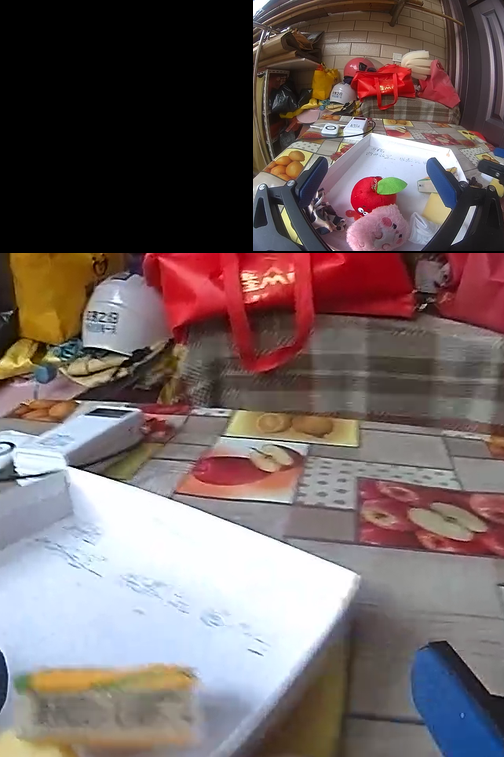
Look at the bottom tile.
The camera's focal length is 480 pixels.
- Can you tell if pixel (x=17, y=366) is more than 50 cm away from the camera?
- yes
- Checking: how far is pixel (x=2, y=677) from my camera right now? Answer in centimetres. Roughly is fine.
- 10 cm
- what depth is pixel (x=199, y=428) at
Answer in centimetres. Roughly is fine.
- 57 cm
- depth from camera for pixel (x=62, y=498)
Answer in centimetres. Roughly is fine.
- 37 cm
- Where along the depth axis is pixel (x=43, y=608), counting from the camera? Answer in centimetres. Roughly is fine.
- 28 cm
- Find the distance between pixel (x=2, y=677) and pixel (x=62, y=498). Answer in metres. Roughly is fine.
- 0.29 m
